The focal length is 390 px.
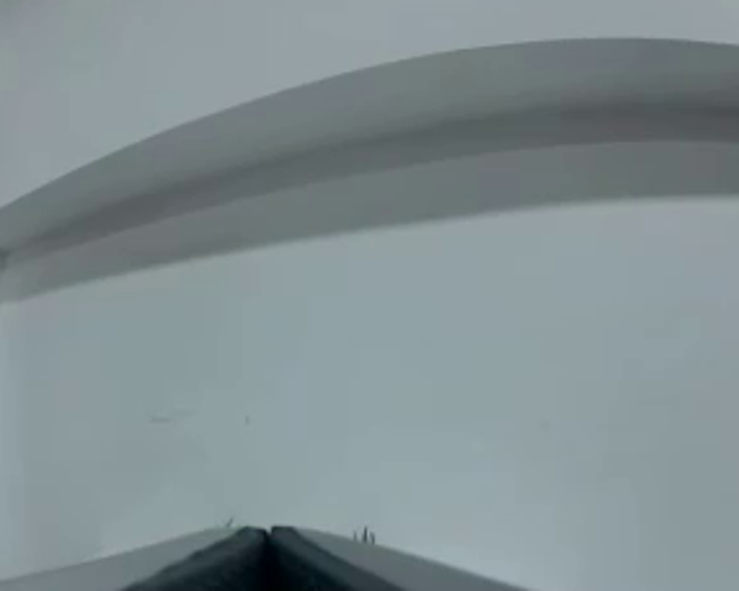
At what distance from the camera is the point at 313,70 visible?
49.5 centimetres

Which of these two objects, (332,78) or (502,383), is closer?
(332,78)

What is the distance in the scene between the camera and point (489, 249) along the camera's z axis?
582 millimetres

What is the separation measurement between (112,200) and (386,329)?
608 millimetres

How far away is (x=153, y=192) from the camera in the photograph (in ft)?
2.254

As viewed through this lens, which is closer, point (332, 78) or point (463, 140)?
point (332, 78)

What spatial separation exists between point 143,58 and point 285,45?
0.944 ft

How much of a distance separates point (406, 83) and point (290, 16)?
0.685ft

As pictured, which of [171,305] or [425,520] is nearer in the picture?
[425,520]

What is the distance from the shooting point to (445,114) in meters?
0.603

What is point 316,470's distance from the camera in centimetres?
54.9

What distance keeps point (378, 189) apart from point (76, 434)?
2.521 ft

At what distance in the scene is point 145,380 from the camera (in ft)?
2.038

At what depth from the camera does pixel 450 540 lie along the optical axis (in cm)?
50.4

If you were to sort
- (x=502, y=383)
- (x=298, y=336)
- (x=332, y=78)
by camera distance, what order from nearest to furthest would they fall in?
(x=332, y=78) < (x=502, y=383) < (x=298, y=336)

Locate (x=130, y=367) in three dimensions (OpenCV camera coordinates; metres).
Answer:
(-0.447, 0.134, 0.631)

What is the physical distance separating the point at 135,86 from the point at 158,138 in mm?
139

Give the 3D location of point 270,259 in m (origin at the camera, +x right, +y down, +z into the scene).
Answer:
(-0.162, -0.062, 0.630)

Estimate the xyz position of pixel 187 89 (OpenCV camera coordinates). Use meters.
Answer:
(-0.266, -0.333, 0.530)

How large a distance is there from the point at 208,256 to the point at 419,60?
0.457 m

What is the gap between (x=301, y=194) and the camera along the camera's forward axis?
0.645 m

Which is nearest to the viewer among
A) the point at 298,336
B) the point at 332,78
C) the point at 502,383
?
the point at 332,78

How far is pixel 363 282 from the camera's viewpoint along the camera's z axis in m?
0.599
